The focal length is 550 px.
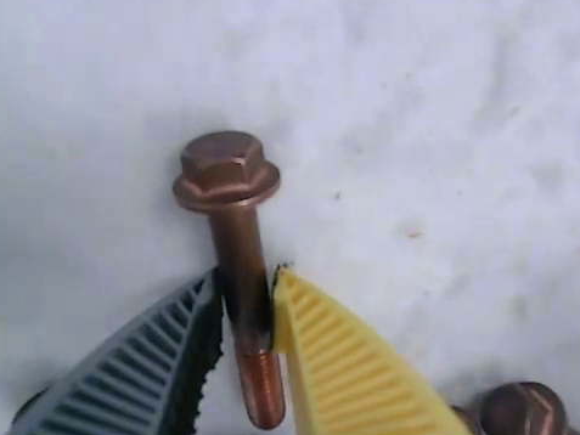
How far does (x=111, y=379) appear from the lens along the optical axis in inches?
3.62

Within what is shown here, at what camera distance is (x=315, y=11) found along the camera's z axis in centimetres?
10.4

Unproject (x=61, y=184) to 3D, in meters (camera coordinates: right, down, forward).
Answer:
(-0.050, -0.007, 0.117)

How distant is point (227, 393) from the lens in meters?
0.141

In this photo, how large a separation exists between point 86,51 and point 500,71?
0.081 meters

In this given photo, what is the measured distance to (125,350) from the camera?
98 mm

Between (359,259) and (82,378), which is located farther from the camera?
(359,259)

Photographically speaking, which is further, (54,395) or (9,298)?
(9,298)

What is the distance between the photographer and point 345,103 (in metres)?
0.111

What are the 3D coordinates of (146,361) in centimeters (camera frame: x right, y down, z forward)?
(-2.5, 2.5, 9.6)

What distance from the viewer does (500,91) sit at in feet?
0.364

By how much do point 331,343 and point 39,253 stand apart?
71mm

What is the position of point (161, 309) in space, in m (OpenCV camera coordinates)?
(-0.026, 0.018, 0.108)

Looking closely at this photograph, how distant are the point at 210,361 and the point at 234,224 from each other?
2.7cm

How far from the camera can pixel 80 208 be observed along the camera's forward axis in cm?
12.0

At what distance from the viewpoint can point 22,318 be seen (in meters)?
0.132

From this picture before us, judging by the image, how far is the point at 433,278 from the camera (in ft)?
0.424

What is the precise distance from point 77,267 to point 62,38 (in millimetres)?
52

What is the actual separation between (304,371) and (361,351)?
11 mm
